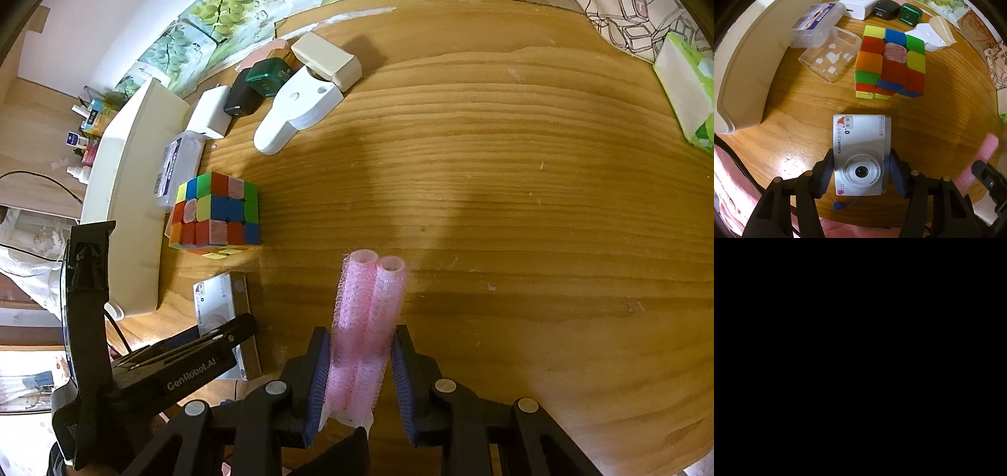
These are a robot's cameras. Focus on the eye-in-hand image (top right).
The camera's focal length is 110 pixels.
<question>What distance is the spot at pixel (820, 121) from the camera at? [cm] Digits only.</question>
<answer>12.1</answer>
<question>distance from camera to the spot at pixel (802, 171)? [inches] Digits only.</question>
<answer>4.7</answer>
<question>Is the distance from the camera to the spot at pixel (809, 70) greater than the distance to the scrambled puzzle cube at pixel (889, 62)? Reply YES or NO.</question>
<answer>YES</answer>
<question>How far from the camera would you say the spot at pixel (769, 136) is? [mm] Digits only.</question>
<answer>117</answer>
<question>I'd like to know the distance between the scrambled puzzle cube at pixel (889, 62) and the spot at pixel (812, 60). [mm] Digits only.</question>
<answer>107</answer>
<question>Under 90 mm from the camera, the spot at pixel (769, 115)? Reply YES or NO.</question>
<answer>NO</answer>
